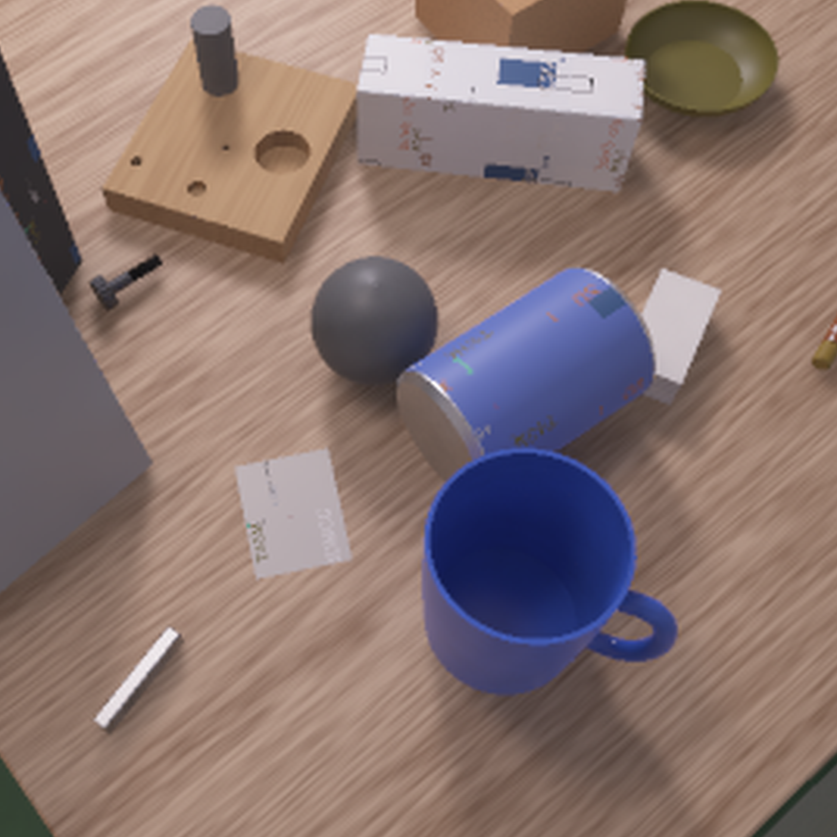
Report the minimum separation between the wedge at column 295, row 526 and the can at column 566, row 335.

4.1 centimeters

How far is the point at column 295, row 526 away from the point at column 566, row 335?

16.3 centimeters

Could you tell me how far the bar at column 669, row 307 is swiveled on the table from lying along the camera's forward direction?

20°

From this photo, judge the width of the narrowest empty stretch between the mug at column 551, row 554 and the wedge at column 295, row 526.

4.1 centimeters

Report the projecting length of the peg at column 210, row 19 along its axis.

4.7 centimeters

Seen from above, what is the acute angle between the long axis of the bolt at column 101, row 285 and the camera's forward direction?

46°

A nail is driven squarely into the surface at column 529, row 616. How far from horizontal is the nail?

90°

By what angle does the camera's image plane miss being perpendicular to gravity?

28°

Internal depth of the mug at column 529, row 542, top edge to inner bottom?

9.9 centimeters

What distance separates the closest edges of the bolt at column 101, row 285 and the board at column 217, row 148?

2.6 centimeters

